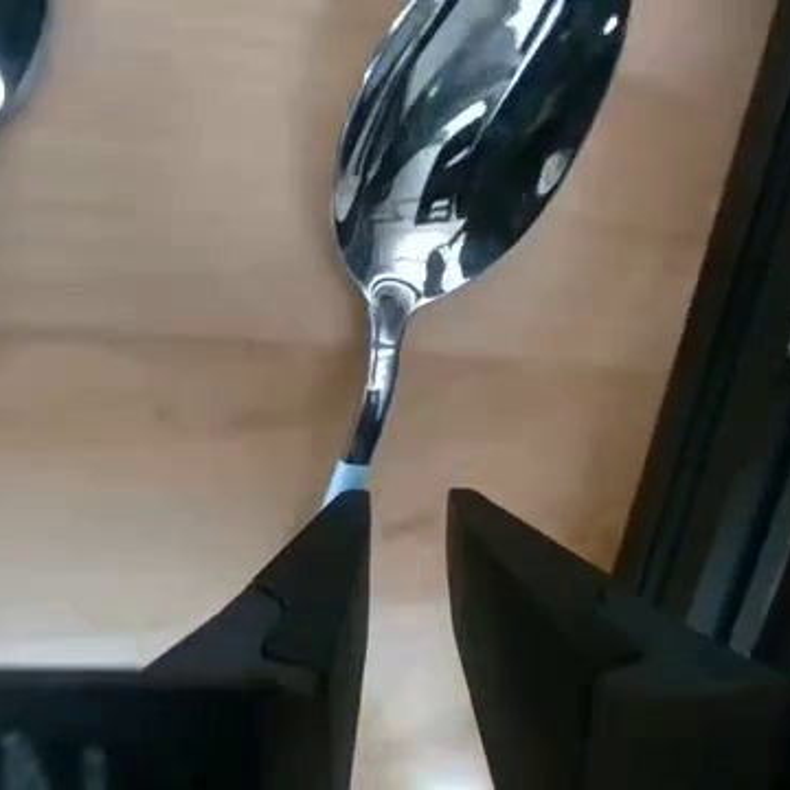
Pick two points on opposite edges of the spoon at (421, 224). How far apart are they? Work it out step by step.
Real size ≈ 2.5 cm
Opposite edges: (336, 181), (495, 261)
Size in the image = √((495 − 336)² + (261 − 181)²) = 178 px
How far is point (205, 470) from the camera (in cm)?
10.4
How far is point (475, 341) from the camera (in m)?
0.112
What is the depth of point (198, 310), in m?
0.096
